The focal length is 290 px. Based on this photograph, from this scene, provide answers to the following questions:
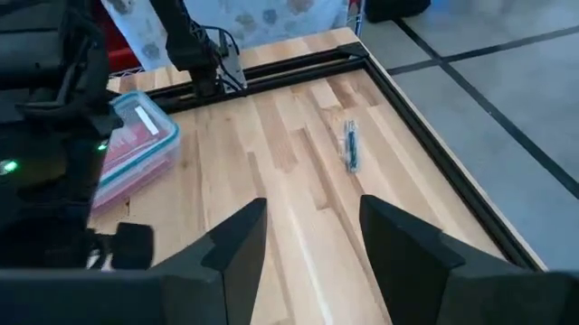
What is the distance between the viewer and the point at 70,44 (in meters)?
0.216

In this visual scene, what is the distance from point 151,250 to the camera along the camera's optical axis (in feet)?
0.982

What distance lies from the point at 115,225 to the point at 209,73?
13.53 inches

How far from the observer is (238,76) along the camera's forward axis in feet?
2.179

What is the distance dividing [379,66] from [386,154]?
0.251m

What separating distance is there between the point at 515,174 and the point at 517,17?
1624 millimetres

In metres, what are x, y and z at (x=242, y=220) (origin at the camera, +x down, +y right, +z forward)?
(0.017, -0.013, 0.083)

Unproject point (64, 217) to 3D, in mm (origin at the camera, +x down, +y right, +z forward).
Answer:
(42, -172, 223)

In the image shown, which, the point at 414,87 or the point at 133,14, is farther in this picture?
the point at 414,87

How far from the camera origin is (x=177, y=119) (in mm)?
641

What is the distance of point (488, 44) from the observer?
6.911ft

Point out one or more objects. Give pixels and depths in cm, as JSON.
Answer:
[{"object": "silvery-blue wrapped candy", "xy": [349, 143], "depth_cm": 54.8}]

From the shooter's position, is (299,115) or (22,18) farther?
(299,115)

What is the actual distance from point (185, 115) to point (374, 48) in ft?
6.247

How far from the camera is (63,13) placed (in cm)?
21.6

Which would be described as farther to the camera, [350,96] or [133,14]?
[133,14]

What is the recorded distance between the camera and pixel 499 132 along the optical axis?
5.267 feet

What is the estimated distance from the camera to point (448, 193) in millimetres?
479
